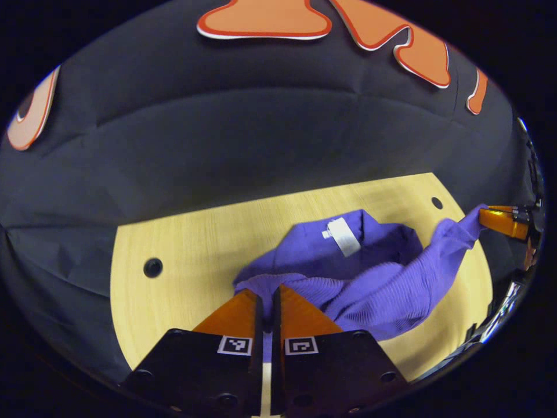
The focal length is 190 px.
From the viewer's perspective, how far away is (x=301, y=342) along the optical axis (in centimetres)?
6.3

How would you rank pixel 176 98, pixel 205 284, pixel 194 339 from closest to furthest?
pixel 194 339 → pixel 176 98 → pixel 205 284

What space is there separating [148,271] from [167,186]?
0.241 m

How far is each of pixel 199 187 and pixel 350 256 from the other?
0.342 metres

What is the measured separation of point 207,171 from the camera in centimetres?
27.8

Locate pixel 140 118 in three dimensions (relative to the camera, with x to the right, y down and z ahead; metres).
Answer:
(-0.158, -0.123, 0.146)

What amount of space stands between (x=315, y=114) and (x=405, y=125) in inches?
8.18

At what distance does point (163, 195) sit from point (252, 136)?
0.210 metres

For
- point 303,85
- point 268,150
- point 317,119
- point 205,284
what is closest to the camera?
point 303,85

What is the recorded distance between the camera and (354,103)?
213 millimetres

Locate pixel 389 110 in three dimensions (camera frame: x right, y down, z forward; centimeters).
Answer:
(18.8, -18.7, 22.6)

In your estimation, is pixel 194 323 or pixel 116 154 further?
pixel 194 323

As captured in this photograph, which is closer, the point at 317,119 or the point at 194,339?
the point at 194,339

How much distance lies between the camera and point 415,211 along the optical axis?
1.501 feet

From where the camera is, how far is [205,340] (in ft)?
0.192

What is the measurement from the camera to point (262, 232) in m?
0.414

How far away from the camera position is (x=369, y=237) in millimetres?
390

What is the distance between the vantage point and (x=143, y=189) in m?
0.261

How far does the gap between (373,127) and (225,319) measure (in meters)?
0.363

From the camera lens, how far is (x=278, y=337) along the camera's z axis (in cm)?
7.2

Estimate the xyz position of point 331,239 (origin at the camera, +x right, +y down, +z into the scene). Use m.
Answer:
(0.116, 0.075, 0.393)

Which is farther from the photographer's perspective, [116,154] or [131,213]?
[131,213]

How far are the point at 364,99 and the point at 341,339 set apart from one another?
305 mm
